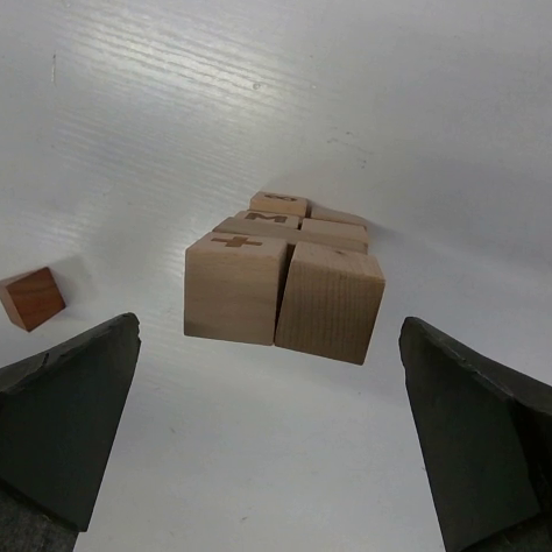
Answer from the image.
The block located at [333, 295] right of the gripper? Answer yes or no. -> Yes
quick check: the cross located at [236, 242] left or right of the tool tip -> Left
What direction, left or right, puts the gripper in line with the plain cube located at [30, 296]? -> Left
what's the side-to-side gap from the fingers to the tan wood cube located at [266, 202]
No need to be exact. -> Left by 5 mm
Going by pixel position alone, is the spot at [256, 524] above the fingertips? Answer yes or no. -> No
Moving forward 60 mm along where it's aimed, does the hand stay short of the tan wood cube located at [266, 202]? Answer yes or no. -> Yes
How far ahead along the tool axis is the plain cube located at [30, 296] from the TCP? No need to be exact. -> ~77 mm
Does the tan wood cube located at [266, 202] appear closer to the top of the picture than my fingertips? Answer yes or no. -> Yes
